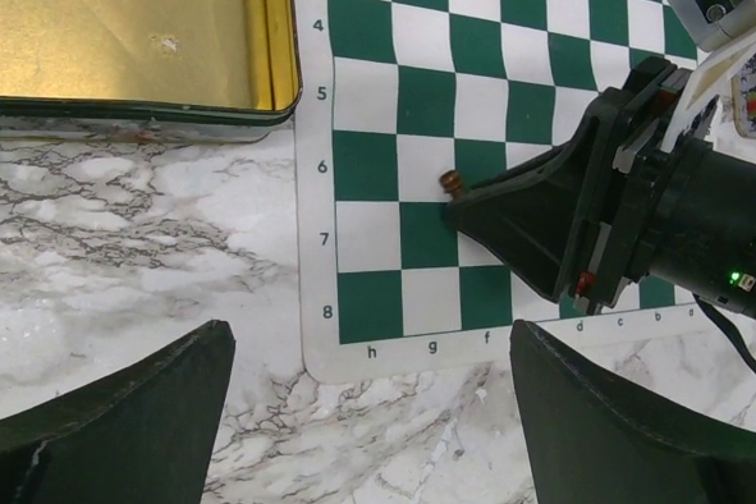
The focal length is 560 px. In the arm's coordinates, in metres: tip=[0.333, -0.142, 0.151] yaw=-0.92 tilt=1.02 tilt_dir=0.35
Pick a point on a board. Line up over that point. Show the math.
Board: pixel (464, 45)
Spot straight below the gripper: (257, 320)
Gap right in the image ~ 0.116 m
Gap up in the image ~ 0.159 m
Image right, in the arm's axes = (cos(yaw), sin(yaw)) = (cos(-0.92), sin(-0.92)) = (0.606, -0.796)
Image up, in the arm's axes = (-sin(yaw), cos(yaw)) = (0.796, 0.606)
Move = gap right * image right + gap up * image up = 0.116 * (0.606, -0.796) + 0.159 * (0.796, 0.606) = (0.197, 0.004) m
New position = tip + move = (0.333, -0.142) + (0.197, 0.004) = (0.530, -0.138) m
Distance to move = sqrt(0.197**2 + 0.004**2) = 0.197 m
Lined up to begin with (within 0.02 m)? 0.197 >= 0.02, so no
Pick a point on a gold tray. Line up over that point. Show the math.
Gold tray: pixel (141, 26)
Spot straight below the gripper: (257, 320)
Gap right in the image ~ -0.056 m
Gap up in the image ~ 0.132 m
Image right, in the arm's axes = (cos(yaw), sin(yaw)) = (cos(-0.92), sin(-0.92)) = (0.606, -0.796)
Image up, in the arm's axes = (-sin(yaw), cos(yaw)) = (0.796, 0.606)
Move = gap right * image right + gap up * image up = -0.056 * (0.606, -0.796) + 0.132 * (0.796, 0.606) = (0.071, 0.125) m
New position = tip + move = (0.333, -0.142) + (0.071, 0.125) = (0.404, -0.017) m
Distance to move = sqrt(0.071**2 + 0.125**2) = 0.144 m
Lined up to begin with (within 0.02 m)? 0.144 >= 0.02, so no
